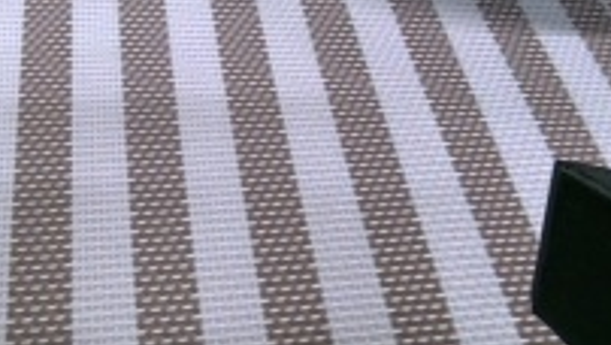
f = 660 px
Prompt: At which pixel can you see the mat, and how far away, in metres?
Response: (237, 170), 0.133 m

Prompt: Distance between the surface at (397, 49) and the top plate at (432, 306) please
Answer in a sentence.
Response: The camera can't see the top plate from here.

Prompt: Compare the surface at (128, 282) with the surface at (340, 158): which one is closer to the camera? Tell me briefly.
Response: Looks like the surface at (128, 282).

